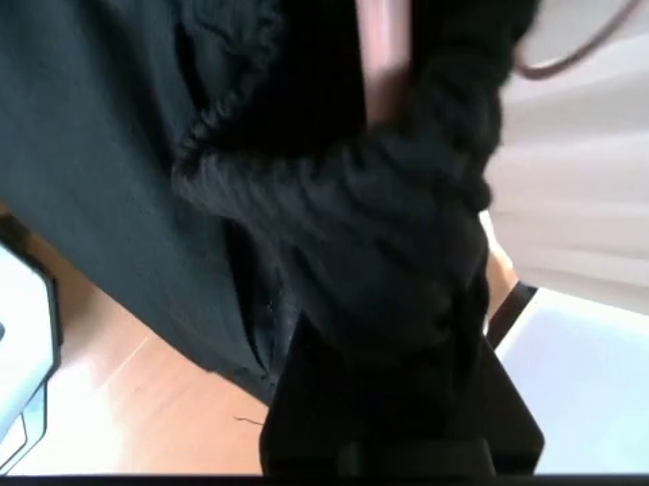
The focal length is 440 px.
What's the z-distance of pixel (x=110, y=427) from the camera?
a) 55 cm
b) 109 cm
b)
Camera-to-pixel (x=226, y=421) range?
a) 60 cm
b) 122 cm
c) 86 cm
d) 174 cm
b)
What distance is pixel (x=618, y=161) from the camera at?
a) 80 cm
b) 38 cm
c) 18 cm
a)
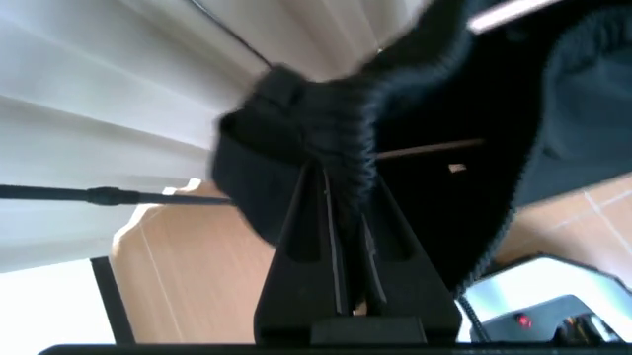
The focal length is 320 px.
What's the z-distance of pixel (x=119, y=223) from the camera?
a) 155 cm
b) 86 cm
a)
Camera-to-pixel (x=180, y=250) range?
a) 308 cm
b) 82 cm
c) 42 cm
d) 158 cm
d)
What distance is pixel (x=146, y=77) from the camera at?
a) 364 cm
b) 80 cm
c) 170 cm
b)
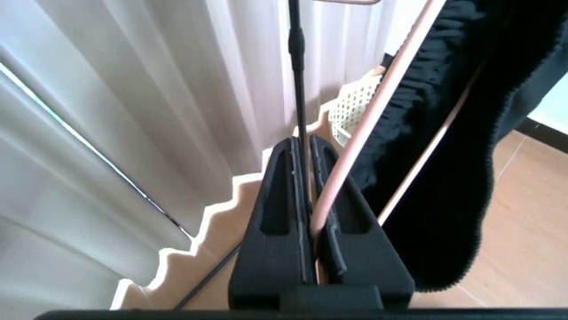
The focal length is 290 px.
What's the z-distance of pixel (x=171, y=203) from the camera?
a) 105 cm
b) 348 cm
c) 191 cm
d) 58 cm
a)
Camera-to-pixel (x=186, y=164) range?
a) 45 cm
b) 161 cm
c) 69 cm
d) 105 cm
d)
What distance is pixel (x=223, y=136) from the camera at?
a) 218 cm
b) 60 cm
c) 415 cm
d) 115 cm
d)
